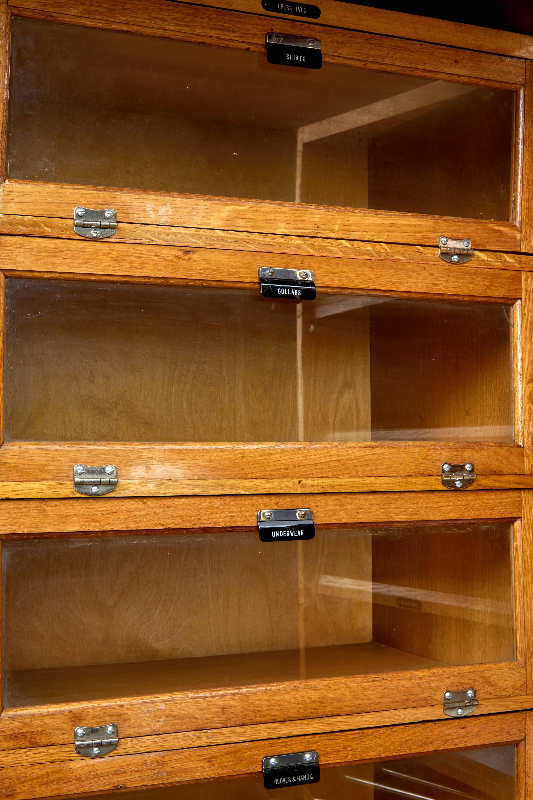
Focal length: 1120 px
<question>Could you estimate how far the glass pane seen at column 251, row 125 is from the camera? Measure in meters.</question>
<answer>The camera is 1.30 m from the glass pane seen at column 251, row 125.</answer>
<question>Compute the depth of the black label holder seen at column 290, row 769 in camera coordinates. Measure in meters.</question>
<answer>1.23 m, roughly.</answer>
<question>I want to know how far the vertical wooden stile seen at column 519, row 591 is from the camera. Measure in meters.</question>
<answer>Depth: 1.32 m.</answer>
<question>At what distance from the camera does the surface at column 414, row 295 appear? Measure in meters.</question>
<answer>I'd estimate 1.32 m.</answer>
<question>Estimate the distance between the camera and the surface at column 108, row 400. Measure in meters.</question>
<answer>Maybe 1.24 m.</answer>
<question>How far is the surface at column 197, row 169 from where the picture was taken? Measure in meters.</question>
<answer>Somewhere near 1.27 m.</answer>
